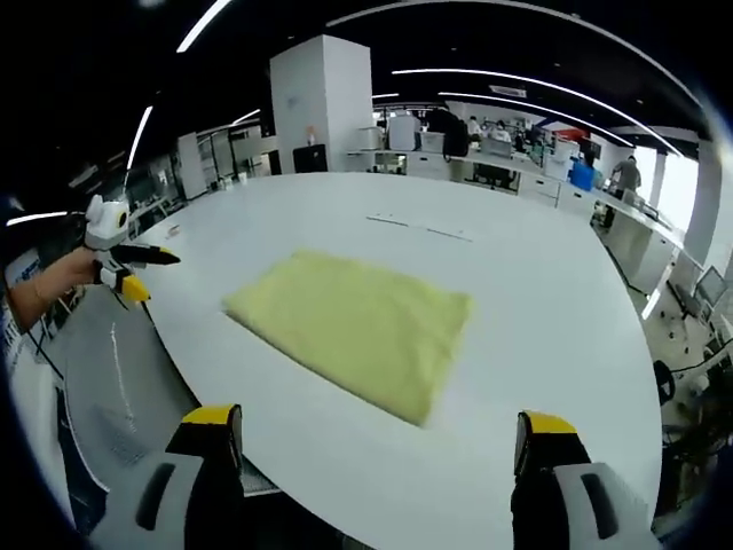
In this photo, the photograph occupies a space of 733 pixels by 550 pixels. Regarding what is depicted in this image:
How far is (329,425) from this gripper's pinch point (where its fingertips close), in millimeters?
131

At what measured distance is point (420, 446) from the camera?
19.7 cm

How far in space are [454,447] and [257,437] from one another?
0.201 metres

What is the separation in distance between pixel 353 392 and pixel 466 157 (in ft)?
8.342

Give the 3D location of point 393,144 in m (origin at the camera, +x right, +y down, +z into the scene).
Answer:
(0.191, -1.663, 2.253)

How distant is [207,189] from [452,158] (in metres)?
5.673

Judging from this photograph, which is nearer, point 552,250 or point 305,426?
point 305,426

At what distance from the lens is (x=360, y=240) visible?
0.534m

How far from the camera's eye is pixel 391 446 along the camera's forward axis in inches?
7.85

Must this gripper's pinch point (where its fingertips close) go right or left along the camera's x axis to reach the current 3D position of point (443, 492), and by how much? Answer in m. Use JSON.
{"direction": "right", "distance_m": 0.049}

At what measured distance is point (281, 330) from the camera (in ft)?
1.065

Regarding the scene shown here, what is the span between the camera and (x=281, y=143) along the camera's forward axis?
2701mm

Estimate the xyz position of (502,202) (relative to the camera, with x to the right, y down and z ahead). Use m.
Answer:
(0.480, -0.363, 0.780)

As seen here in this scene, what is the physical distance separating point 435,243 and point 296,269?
29.7 centimetres

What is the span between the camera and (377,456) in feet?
0.629

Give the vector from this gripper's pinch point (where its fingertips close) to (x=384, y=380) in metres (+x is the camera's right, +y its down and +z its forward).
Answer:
(-0.002, 0.037, 0.131)

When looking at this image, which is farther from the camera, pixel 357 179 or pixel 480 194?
pixel 357 179

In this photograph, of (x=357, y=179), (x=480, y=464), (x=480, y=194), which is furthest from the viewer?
(x=357, y=179)

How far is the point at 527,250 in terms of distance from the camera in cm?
48.5

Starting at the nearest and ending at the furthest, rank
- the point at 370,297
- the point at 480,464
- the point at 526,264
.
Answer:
the point at 480,464 → the point at 370,297 → the point at 526,264

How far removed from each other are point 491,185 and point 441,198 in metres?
2.831

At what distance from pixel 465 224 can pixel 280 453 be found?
2.069 feet

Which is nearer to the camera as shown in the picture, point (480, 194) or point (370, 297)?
point (370, 297)

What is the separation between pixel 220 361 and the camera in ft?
0.919

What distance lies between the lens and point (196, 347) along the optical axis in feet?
0.978

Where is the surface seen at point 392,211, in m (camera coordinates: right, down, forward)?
(0.048, -0.252, 0.674)

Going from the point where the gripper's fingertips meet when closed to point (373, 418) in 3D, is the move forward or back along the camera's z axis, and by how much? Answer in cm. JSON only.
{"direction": "forward", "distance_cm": 9.6}
